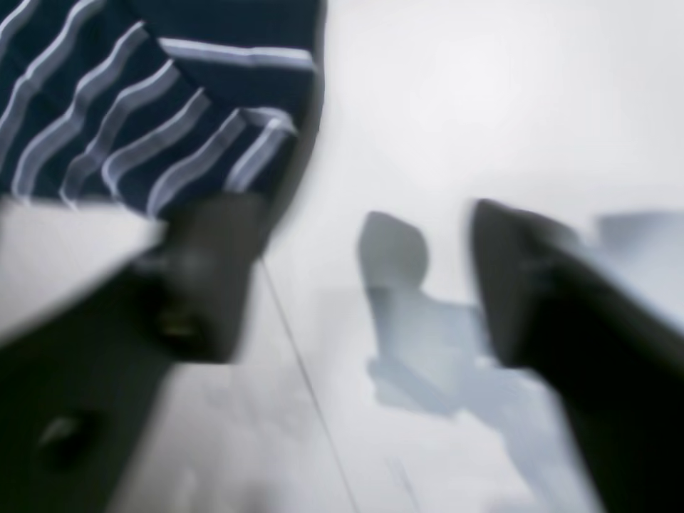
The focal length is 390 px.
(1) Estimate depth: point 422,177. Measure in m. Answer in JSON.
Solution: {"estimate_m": 0.158}
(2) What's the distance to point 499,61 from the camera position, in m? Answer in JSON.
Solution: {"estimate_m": 0.137}
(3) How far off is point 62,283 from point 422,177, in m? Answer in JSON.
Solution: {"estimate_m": 0.305}
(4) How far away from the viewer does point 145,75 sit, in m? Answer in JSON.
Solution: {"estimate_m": 0.219}
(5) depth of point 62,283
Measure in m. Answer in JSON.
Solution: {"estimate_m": 0.318}
